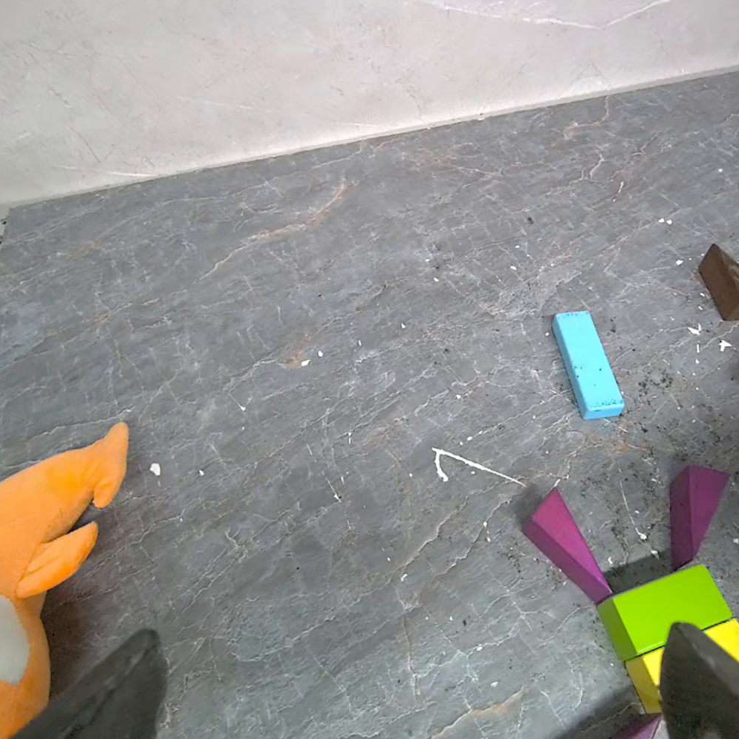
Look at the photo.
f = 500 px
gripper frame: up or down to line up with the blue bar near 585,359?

Down.

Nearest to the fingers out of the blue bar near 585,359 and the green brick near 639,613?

The green brick.

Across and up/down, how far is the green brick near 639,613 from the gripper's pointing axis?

12.6 cm right, 14.4 cm down.

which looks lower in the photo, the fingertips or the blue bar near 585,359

The fingertips.

